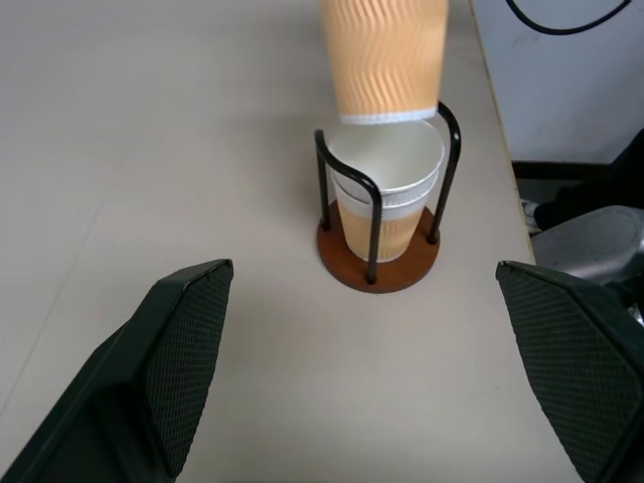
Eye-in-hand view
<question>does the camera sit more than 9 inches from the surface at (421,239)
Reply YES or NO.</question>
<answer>YES</answer>
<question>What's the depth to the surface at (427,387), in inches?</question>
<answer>around 10.9 inches</answer>
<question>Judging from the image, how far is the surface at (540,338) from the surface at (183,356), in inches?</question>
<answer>around 2.9 inches</answer>
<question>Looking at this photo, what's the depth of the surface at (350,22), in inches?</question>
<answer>around 6.7 inches</answer>
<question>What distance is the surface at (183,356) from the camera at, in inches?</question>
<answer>around 2.8 inches</answer>
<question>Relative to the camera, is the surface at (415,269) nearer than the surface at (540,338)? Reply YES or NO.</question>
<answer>NO</answer>
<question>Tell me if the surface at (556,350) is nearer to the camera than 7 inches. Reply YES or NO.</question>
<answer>YES</answer>
